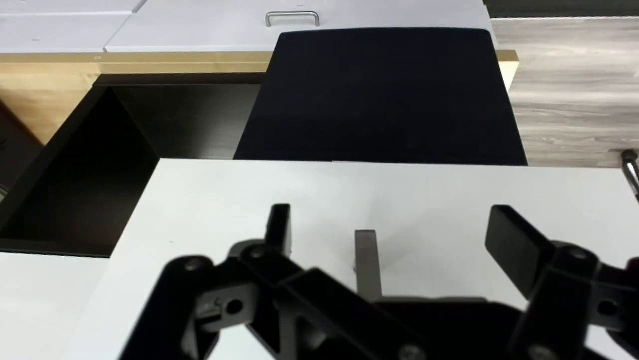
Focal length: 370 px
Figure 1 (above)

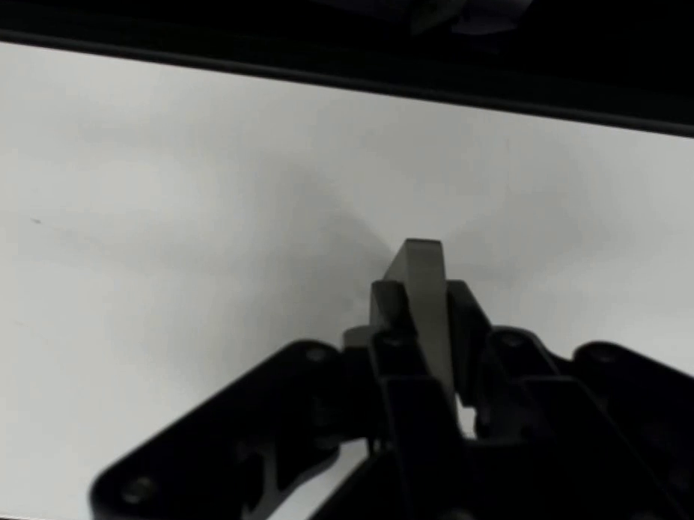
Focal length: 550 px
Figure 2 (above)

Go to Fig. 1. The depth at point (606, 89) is 168 centimeters.
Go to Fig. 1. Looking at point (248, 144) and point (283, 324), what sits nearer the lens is point (283, 324).
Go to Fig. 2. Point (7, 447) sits 19 centimeters from the camera.
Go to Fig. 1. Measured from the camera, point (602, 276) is 11 centimeters away.
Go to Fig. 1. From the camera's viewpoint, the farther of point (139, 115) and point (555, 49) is point (555, 49).
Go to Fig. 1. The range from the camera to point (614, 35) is 146 centimeters.
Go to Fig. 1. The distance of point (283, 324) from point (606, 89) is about 210 centimeters.
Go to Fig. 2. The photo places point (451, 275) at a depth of 23 centimeters.
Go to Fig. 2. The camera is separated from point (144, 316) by 21 centimeters.
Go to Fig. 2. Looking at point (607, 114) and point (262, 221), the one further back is point (607, 114).
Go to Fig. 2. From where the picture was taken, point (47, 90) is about 25 centimeters away.
